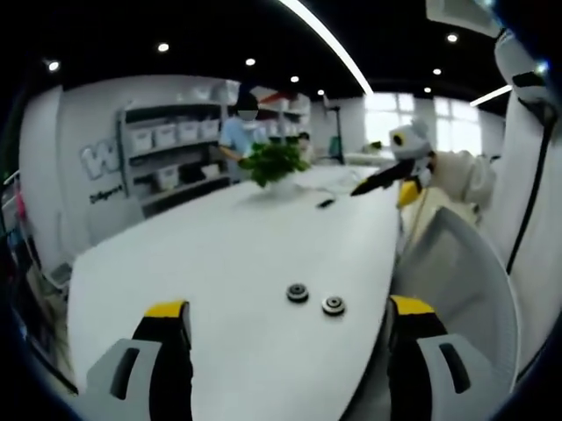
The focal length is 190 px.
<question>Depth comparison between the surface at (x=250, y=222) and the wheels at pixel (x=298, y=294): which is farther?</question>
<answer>The surface at (x=250, y=222)</answer>
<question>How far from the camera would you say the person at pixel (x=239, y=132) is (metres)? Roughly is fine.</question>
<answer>1.61 m</answer>
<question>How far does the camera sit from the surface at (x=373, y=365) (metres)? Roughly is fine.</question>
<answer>0.21 m</answer>
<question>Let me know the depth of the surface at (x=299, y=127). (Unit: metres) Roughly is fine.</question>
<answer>4.20 m</answer>
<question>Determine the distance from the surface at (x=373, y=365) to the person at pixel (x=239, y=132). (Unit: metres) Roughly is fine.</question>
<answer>1.84 m</answer>
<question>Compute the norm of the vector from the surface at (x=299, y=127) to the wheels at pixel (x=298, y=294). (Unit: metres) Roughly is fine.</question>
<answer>4.51 m</answer>
